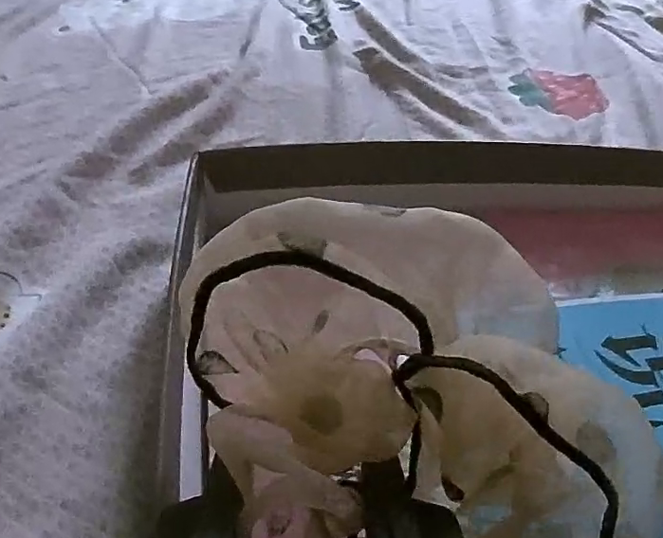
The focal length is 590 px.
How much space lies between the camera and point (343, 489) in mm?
98

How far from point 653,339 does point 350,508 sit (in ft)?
0.452

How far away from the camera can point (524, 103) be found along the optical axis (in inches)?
11.82

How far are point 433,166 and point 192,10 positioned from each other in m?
0.227

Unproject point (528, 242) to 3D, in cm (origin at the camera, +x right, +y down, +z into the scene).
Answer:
(7.4, -1.1, 21.0)

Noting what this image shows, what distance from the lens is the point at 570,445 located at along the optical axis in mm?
95

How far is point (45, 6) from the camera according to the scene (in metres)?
0.359

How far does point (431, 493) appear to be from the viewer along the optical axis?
10.0 centimetres

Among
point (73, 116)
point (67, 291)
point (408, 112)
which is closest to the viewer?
point (67, 291)

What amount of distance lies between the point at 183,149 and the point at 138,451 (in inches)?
5.49

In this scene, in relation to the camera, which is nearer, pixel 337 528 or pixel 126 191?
pixel 337 528

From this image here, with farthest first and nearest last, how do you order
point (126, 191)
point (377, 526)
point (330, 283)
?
point (126, 191)
point (330, 283)
point (377, 526)

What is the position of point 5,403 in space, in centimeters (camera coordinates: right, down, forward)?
(-9.4, 3.8, 14.7)

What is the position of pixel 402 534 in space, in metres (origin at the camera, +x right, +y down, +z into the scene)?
(0.011, 0.042, 0.085)

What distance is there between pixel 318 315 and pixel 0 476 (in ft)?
0.323

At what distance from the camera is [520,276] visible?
0.423 ft

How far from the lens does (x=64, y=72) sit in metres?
0.285

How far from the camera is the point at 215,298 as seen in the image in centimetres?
11.7

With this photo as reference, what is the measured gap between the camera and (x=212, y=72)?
0.940 ft

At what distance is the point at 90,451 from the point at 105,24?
11.46 inches

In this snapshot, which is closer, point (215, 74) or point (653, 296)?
point (653, 296)

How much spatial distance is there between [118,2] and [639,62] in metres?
0.371
